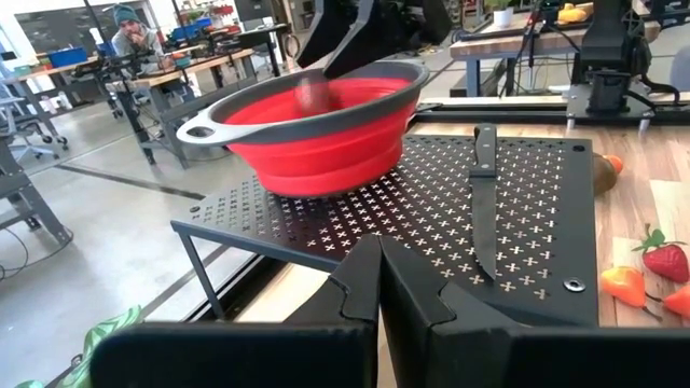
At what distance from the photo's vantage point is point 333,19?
1.143ft

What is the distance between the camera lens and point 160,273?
1971 millimetres

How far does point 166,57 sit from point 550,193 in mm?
3641

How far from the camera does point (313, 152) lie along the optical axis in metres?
0.25

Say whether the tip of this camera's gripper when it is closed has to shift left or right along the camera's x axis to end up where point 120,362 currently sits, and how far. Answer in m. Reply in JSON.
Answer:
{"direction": "left", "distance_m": 0.033}

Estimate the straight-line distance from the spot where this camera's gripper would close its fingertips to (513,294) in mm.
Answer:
104

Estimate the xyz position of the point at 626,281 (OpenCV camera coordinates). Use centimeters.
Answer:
(24.9, 7.5, 30.7)

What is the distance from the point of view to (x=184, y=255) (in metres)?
2.08

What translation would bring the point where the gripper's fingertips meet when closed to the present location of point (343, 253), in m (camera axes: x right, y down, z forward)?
(-0.013, 0.018, 0.121)

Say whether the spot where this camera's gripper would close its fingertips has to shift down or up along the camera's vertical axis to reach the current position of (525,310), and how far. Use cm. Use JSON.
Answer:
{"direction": "down", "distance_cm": 3.6}

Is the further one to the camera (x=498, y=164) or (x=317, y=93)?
(x=317, y=93)

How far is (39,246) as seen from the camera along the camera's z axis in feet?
8.13

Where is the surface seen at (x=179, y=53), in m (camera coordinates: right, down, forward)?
(-1.617, -1.393, 3.340)

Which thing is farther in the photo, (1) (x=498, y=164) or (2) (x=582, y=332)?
(1) (x=498, y=164)

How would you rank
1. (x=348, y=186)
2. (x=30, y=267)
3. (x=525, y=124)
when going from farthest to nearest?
1. (x=30, y=267)
2. (x=525, y=124)
3. (x=348, y=186)

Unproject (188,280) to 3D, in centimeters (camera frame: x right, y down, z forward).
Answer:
(-85.4, 44.6, 186.5)

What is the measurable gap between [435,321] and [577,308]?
0.14m

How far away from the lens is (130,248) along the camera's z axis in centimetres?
225.9

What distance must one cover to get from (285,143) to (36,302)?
8.091 feet

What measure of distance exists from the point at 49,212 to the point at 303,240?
9.706 ft

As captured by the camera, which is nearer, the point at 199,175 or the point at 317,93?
the point at 317,93

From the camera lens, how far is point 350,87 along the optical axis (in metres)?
0.38

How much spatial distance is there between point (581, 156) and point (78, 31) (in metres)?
5.97

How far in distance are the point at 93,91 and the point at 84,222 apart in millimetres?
3781

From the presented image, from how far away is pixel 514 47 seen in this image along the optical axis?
5.380 ft

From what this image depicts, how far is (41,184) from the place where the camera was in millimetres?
3601

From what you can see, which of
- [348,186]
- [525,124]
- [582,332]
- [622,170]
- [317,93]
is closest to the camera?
[582,332]
